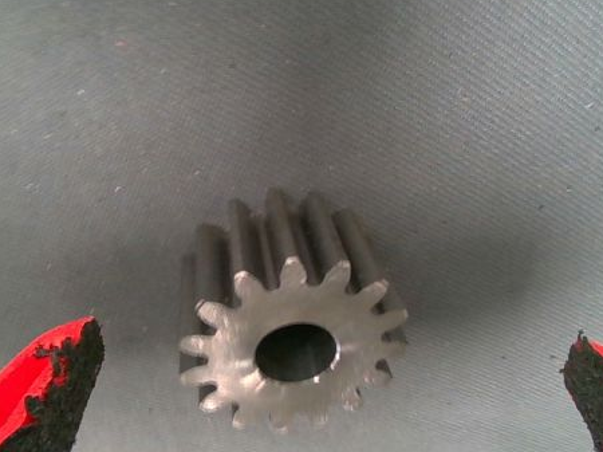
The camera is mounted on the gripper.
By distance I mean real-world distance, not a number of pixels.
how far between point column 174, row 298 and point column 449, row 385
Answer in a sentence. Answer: Measured point to point, point column 174, row 298 and point column 449, row 385 are 3.2 inches apart.
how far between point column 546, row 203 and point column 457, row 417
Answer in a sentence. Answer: Measured point to point, point column 546, row 203 and point column 457, row 417 are 2.8 inches apart.
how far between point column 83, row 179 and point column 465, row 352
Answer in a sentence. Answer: Measured point to point, point column 83, row 179 and point column 465, row 352 are 4.1 inches apart.
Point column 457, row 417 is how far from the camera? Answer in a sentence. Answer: From where the picture was taken, point column 457, row 417 is about 6.1 inches away.
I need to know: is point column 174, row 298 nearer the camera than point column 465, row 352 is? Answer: yes
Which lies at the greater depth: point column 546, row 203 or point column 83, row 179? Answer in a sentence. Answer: Comparing point column 83, row 179 and point column 546, row 203, the more distant object is point column 546, row 203.
